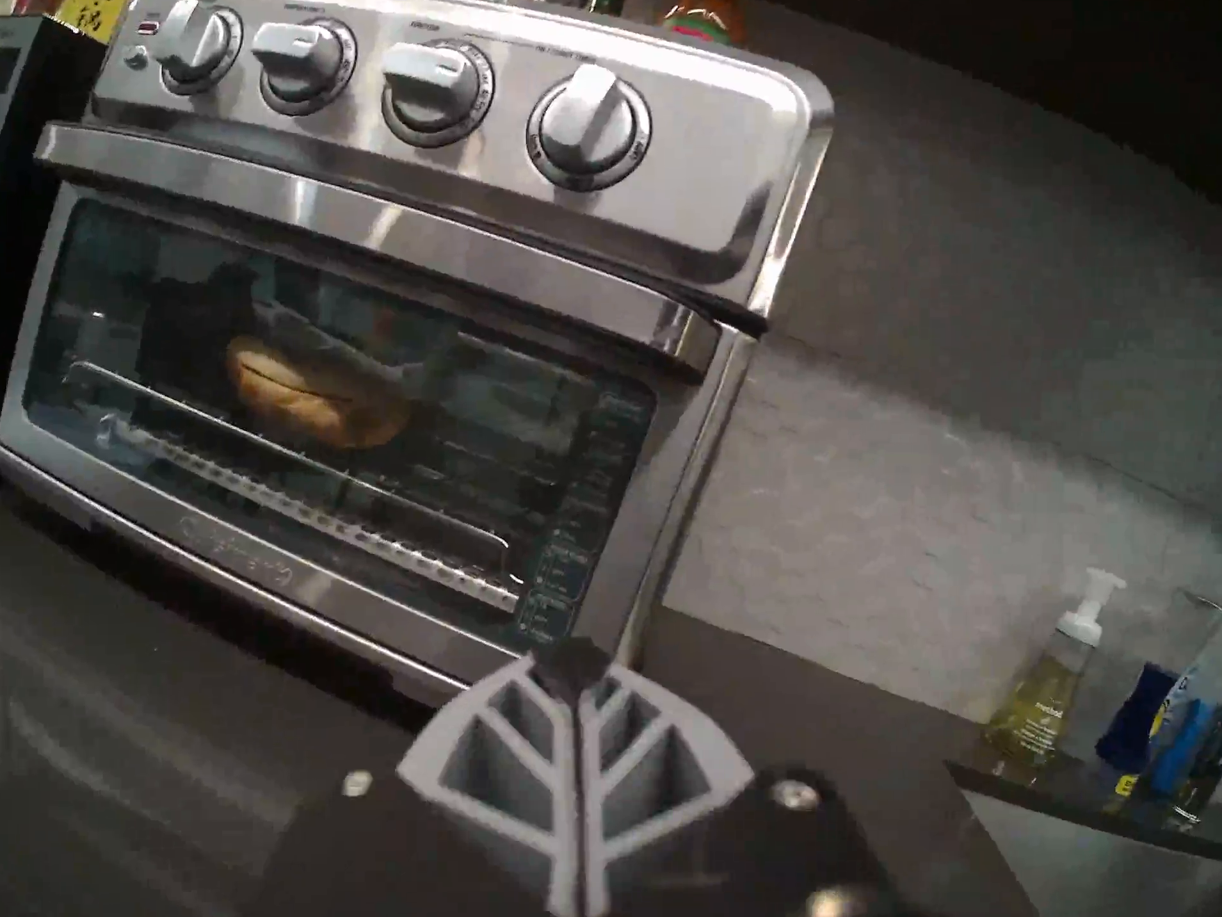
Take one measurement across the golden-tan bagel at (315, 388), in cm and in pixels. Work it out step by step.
Physical span: about 3.6 cm
Edges: (302, 434), (324, 362)
Span in pixels = sqrt((324 - 302)^2 + (434 - 362)^2) = 75 px
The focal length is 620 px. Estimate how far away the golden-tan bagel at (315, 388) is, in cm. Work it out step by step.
Distance from the camera = focal length * physical span / span in pixels = 620 * 3.6 / 75 = 29.8 cm
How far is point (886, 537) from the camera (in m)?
0.612
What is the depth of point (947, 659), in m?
0.616
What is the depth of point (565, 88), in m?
0.236
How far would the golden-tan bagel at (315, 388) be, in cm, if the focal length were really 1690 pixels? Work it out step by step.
Distance from the camera = focal length * physical span / span in pixels = 1690 * 3.6 / 75 = 81.1 cm
